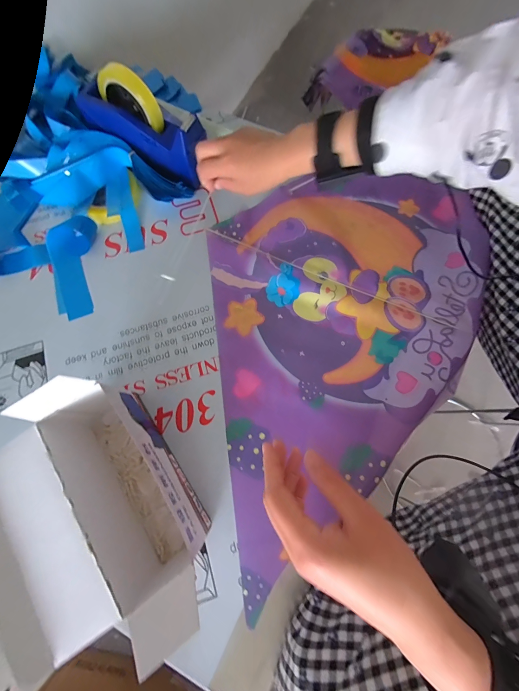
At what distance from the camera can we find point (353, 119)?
0.998 ft

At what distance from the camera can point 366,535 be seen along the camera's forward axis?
0.602ft

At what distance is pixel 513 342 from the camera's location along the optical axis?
40.6 cm

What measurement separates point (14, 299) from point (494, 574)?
0.755 meters

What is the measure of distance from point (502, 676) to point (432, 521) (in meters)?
0.201

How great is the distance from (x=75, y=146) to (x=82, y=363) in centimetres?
36.8

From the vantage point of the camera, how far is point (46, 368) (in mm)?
429

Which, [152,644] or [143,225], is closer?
[152,644]

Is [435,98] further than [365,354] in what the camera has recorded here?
No

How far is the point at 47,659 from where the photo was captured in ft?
0.829

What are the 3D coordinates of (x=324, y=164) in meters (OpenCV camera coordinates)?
(0.078, -0.216, 0.333)

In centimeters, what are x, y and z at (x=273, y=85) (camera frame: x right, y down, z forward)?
(6.8, -130.1, 139.9)

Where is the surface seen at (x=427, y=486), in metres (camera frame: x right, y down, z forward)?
(0.478, 0.402, 0.795)

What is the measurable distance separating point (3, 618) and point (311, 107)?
1.128 m

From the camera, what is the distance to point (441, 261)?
1.517 feet

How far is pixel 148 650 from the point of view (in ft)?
0.785

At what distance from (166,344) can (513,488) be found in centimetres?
48.5

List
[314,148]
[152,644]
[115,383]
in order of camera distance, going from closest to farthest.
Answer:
[152,644]
[314,148]
[115,383]

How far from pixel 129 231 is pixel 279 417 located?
405mm

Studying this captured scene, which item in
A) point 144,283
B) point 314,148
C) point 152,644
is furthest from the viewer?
point 144,283

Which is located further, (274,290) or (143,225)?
(143,225)

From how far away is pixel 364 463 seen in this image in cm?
38.0

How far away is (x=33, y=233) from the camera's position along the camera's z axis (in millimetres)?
496
